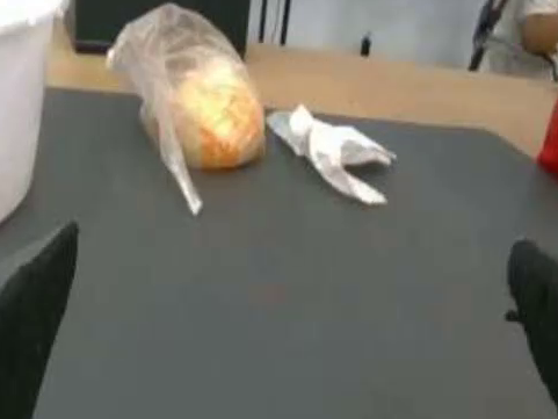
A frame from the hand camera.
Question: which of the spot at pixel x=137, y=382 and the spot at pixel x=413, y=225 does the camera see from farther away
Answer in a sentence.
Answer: The spot at pixel x=413, y=225 is the farther one.

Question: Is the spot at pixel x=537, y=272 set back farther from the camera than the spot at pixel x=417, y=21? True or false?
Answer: false

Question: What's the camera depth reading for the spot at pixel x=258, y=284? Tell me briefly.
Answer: 11.6 inches or so.

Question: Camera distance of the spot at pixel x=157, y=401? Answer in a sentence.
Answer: It's 8.4 inches away.

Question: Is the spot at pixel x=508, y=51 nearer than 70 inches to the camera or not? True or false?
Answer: false

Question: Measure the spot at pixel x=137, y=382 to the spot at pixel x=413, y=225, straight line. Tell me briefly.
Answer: 9.2 inches or so.

